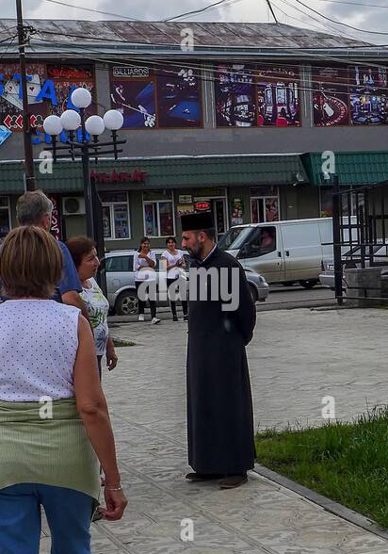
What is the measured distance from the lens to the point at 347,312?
870 inches

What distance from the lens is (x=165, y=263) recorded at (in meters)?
24.8

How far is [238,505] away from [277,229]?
23.0 meters

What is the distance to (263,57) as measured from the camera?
39315 millimetres

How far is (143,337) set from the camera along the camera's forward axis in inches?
763

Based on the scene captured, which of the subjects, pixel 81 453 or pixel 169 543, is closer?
pixel 81 453

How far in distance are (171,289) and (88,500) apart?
18.5 m

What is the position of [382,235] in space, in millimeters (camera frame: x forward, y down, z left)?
(22754, -839, -3800)

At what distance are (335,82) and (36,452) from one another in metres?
37.8

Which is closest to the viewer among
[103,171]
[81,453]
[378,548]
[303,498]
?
[81,453]

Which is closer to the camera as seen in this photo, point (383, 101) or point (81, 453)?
point (81, 453)

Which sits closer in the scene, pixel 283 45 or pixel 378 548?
pixel 378 548

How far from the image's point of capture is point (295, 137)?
3985 cm

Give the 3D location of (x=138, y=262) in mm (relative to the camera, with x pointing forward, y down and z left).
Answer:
(24787, -317, 1211)

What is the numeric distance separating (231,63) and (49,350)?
35852 millimetres

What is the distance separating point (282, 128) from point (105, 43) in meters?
6.93

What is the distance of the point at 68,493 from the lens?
4.13 metres

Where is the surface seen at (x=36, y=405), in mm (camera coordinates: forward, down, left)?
(4116, 472, 579)

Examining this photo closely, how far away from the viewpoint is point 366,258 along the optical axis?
24140 millimetres

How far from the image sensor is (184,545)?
20.7 ft

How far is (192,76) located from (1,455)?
35.3 m

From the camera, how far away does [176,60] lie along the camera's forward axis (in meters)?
38.3

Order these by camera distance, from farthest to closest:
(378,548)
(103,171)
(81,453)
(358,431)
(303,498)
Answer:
(103,171)
(358,431)
(303,498)
(378,548)
(81,453)
